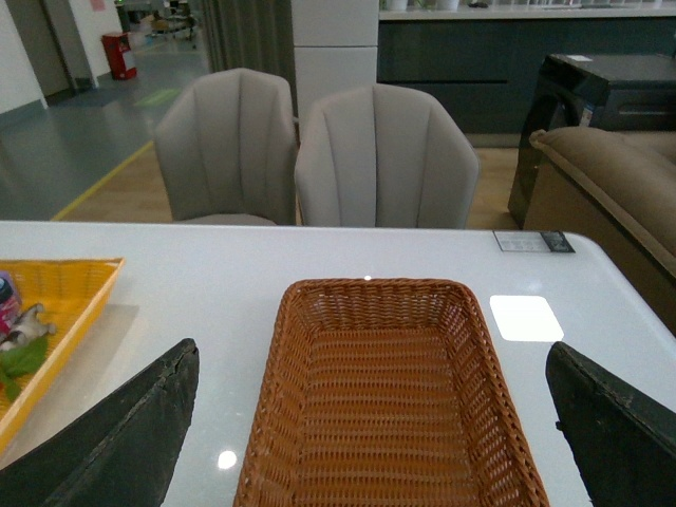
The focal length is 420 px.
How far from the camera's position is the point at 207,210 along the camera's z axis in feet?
4.879

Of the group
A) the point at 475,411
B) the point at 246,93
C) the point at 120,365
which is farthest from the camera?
the point at 246,93

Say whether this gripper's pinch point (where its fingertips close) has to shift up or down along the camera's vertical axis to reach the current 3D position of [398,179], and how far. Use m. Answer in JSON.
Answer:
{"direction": "up", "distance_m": 0.228}

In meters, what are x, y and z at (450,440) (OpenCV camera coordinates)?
(0.116, 0.189, 0.432)

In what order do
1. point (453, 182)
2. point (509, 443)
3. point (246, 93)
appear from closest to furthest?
point (509, 443) < point (453, 182) < point (246, 93)

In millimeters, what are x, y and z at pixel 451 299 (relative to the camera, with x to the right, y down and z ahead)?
(147, 53, 543)

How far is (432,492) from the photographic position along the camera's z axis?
0.388m

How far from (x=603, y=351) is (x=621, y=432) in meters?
0.581

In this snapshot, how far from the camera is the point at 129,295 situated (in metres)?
0.652

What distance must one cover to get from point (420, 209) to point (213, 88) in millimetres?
759

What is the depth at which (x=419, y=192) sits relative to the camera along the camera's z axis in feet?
3.607

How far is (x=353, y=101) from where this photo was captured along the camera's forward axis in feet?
3.432

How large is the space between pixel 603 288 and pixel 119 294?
77.6 centimetres

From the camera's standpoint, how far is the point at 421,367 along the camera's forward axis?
1.682 feet

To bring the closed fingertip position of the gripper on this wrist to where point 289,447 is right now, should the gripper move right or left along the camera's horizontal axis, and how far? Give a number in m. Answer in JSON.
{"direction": "left", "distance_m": 0.055}

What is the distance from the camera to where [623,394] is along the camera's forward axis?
7.8 centimetres

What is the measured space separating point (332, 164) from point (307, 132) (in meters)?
0.100

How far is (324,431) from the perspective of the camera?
0.441 meters

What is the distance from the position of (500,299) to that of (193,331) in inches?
17.95

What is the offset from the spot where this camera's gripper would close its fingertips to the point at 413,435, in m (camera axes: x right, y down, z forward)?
(0.071, 0.163, 0.336)

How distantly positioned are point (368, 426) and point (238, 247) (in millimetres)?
440

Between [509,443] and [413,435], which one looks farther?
[413,435]

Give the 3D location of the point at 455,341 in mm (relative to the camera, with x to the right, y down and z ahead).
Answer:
(145, 103, 519)

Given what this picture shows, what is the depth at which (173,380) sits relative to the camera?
85mm

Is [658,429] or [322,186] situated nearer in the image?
[658,429]

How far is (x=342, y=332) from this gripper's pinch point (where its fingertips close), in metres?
0.471

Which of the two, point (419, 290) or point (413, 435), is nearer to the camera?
point (413, 435)
